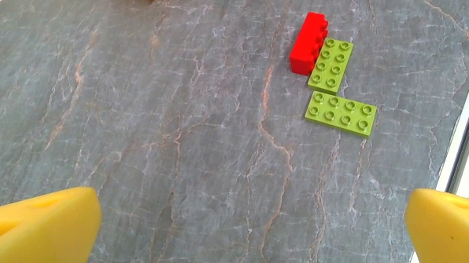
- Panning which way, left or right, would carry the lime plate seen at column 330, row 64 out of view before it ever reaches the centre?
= left
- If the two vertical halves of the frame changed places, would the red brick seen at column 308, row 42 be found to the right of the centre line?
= no
